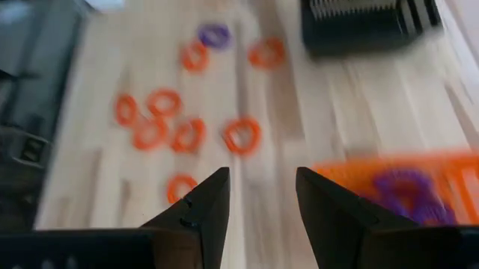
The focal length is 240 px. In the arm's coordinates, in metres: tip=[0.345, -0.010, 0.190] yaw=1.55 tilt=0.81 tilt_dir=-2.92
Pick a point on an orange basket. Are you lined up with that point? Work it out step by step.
Orange basket: pixel (450, 167)
Spot straight below the gripper: (293, 217)
Error right in the image ≈ 0.160 m
Error up in the image ≈ 0.041 m
Image right, in the arm's axes = (cos(yaw), sin(yaw)) = (cos(1.55), sin(1.55)) = (0.021, 1.000)
Image up, in the arm's axes = (-sin(yaw), cos(yaw)) = (-1.000, 0.021)
Move = error right · image right + error up · image up = 0.160 · (0.021, 1.000) + 0.041 · (-1.000, 0.021) = (-0.038, 0.161) m
Target = tip + move = (0.345, -0.010) + (-0.038, 0.161) = (0.307, 0.151) m
Length of the move = √((-0.038)² + 0.161²) = 0.165 m
Lined up (within 0.02 m)? 0.165 ≥ 0.02, so no
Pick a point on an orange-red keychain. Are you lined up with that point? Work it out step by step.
Orange-red keychain: pixel (195, 126)
Spot straight below the gripper: (293, 217)
Error right in the image ≈ -0.132 m
Error up in the image ≈ 0.128 m
Image right, in the arm's axes = (cos(yaw), sin(yaw)) = (cos(1.55), sin(1.55)) = (0.021, 1.000)
Image up, in the arm's axes = (-sin(yaw), cos(yaw)) = (-1.000, 0.021)
Move = error right · image right + error up · image up = -0.132 · (0.021, 1.000) + 0.128 · (-1.000, 0.021) = (-0.131, -0.129) m
Target = tip + move = (0.345, -0.010) + (-0.131, -0.129) = (0.214, -0.139) m
Length of the move = √((-0.131)² + (-0.129)²) = 0.184 m
Lined up (within 0.02 m)? 0.184 ≥ 0.02, so no
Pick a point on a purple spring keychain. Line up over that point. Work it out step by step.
Purple spring keychain: pixel (213, 32)
Spot straight below the gripper: (293, 217)
Error right in the image ≈ -0.112 m
Error up in the image ≈ 0.305 m
Image right, in the arm's axes = (cos(yaw), sin(yaw)) = (cos(1.55), sin(1.55)) = (0.021, 1.000)
Image up, in the arm's axes = (-sin(yaw), cos(yaw)) = (-1.000, 0.021)
Move = error right · image right + error up · image up = -0.112 · (0.021, 1.000) + 0.305 · (-1.000, 0.021) = (-0.307, -0.106) m
Target = tip + move = (0.345, -0.010) + (-0.307, -0.106) = (0.038, -0.116) m
Length of the move = √((-0.307)² + (-0.106)²) = 0.325 m
Lined up before moving (within 0.02 m)? 0.325 ≥ 0.02, so no
